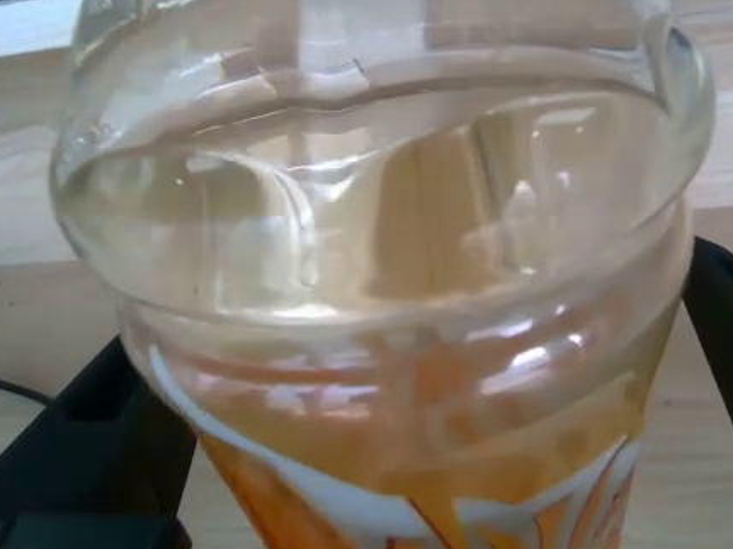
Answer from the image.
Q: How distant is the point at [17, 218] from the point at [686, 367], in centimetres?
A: 48.7 centimetres
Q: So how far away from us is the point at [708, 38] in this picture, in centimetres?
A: 29.8 centimetres
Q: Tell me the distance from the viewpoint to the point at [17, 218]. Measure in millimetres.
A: 471 millimetres
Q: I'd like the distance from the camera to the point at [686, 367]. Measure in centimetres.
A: 24.2 centimetres
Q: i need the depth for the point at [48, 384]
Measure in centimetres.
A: 34.0 centimetres
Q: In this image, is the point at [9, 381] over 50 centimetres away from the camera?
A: Nope
